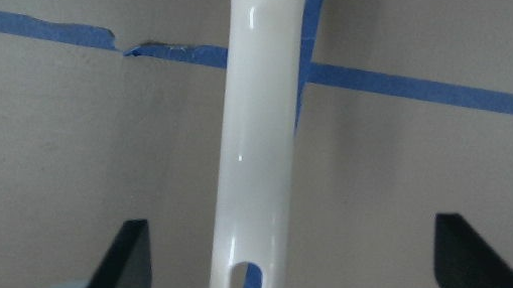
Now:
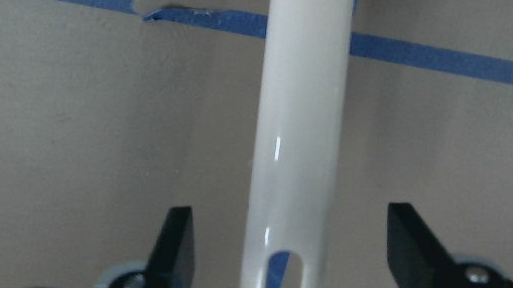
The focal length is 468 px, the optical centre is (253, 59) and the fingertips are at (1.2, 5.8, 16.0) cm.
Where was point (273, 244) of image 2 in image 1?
[235, 256]
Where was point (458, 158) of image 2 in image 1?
[415, 174]
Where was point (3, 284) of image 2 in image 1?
out of view
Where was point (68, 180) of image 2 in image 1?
[56, 205]
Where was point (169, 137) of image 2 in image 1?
[150, 162]
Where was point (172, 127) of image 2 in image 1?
[153, 152]
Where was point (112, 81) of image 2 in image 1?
[97, 111]
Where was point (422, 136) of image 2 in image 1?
[382, 155]
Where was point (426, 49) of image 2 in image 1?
[380, 76]
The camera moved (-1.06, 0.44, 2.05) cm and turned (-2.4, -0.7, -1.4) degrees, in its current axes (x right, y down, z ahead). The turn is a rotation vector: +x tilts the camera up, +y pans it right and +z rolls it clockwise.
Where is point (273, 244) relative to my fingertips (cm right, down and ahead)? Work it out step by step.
Same point in image 1: (235, 256)
Lens distortion: small
Without the rotation = (235, 256) rotated by (2.4, 0.7, 1.4) degrees = (236, 233)
Disparity in x = 236 - 273 = -37 px
Pixels from centre = 236 - 253 = -17 px
Depth = (focal length · move right - pixels from centre · move ahead) / disparity = (468 · (-1.06) - (-17) · 2.05) / (-37) = (-496.08 - (-34.85)) / (-37) = -461.23 / (-37) = 12.5 cm
Right of the camera = (x - centre x) · depth / focal length = (273 - 253) · 12.5 / 468 = 0.5 cm
Down from the camera = (y - centre y) · depth / focal length = (244 - 59) · 12.5 / 468 = 4.9 cm
From the fingertips = (right, down, depth) - fingertips = (0.5, 4.9, 12.5) - (1.2, 5.8, 16.0) = (-0.7, -0.9, -3.5) cm
If I closed now, would that point be between the fingertips? maybe
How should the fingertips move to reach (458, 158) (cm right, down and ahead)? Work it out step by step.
Same point in image 1: (415, 174)
Lens distortion: small
Without the rotation = (415, 174) rotated by (2.4, 0.7, 1.4) degrees = (417, 158)
Disparity in x = 417 - 458 = -41 px
Pixels from centre = 417 - 253 = 164 px
Depth = (focal length · move right - pixels from centre · move ahead) / disparity = (468 · (-1.06) - 164 · 2.05) / (-41) = (-496.08 - 336.2) / (-41) = -832.28 / (-41) = 20.3 cm
Right of the camera = (x - centre x) · depth / focal length = (458 - 253) · 20.3 / 468 = 8.9 cm
Down from the camera = (y - centre y) · depth / focal length = (158 - 59) · 20.3 / 468 = 4.3 cm
From the fingertips = (right, down, depth) - fingertips = (8.9, 4.3, 20.3) - (1.2, 5.8, 16.0) = (7.7, -1.5, 4.3) cm
If I closed now, would that point be between the fingertips? no
